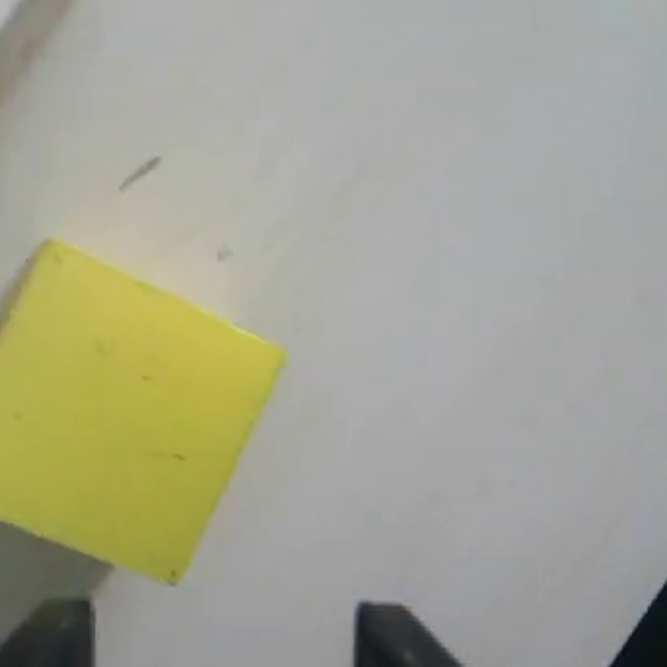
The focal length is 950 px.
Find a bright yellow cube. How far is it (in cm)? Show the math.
Pixel: (117, 401)
Opposite edges: (52, 539), (166, 294)
Apparent size = sqrt((166 - 52)**2 + (539 - 294)**2) = 270 px
True size ~ 5.9 cm
Depth = focal length * true size / apparent size = 950 * 5.9 / 270 = 20.8 cm
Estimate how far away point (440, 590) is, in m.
0.300
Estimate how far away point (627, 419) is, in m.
0.307
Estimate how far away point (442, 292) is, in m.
0.288
